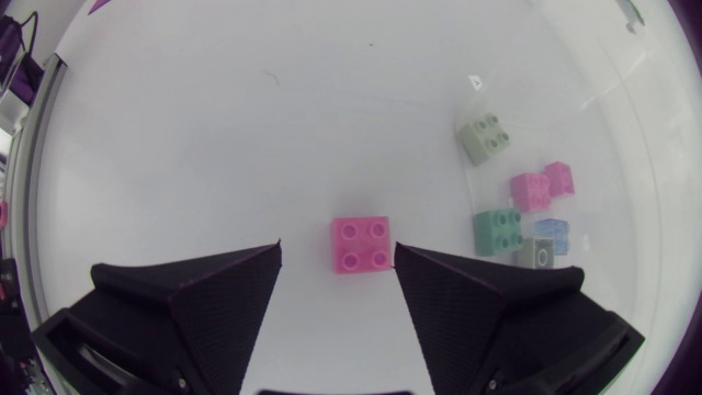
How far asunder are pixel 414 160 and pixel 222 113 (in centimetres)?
14.3

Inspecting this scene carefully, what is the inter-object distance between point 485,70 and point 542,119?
0.091m

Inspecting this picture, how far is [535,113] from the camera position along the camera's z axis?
21.1 centimetres

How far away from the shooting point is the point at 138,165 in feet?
0.471

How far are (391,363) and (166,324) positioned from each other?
0.150m

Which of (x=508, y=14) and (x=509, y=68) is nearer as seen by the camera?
(x=509, y=68)

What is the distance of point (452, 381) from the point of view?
5.6cm

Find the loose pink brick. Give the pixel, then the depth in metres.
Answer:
(362, 244), 0.133 metres

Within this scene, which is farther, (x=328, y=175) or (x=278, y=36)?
(x=278, y=36)

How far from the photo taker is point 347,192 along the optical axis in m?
0.159

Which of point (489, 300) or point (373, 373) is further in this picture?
point (373, 373)

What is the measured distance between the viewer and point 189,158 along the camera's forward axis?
15.1 cm

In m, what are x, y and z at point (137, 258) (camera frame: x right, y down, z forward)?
(-0.144, 0.052, 0.127)

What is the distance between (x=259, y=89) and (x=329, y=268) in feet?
0.446

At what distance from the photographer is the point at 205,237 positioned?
0.458 ft

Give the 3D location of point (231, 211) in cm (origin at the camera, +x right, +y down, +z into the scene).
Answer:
(-6.9, 1.7, 14.6)

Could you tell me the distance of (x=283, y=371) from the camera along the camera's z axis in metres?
0.124

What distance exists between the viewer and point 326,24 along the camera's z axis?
197 millimetres

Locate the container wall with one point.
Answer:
(593, 131)
